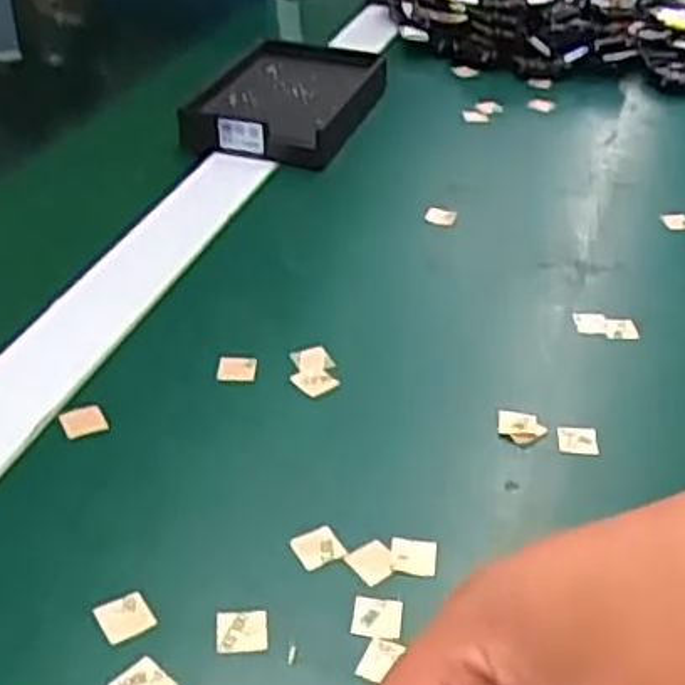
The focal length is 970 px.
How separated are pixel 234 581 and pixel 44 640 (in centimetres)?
6.0

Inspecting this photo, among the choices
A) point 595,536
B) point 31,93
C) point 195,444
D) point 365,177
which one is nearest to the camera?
point 595,536

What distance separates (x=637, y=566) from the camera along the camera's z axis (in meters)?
0.220

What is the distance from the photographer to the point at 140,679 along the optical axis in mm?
289

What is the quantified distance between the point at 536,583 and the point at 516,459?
0.148 metres

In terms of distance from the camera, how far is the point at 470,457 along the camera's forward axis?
372mm

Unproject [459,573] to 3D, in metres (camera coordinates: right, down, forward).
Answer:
(0.040, 0.079, 0.328)

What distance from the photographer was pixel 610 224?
532 millimetres

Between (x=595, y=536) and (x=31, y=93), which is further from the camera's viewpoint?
(x=31, y=93)

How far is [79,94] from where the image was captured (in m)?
1.499

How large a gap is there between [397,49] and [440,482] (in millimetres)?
460

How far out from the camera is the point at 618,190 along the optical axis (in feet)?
1.857

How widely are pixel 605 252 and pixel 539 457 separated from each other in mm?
171

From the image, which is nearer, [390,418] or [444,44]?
[390,418]

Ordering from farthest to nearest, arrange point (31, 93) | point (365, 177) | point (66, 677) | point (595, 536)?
point (31, 93) > point (365, 177) > point (66, 677) > point (595, 536)

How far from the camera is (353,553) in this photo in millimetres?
332

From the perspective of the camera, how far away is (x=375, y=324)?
0.439 metres

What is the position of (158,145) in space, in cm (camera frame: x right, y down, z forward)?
(-10.7, -11.5, 58.3)

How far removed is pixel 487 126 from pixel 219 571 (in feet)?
1.320

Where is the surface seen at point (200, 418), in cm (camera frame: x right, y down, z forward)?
(-5.6, 3.1, 39.0)

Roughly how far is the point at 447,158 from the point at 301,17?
2.923 ft

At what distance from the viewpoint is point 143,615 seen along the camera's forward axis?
30.7 cm

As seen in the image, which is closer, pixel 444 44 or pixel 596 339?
pixel 596 339
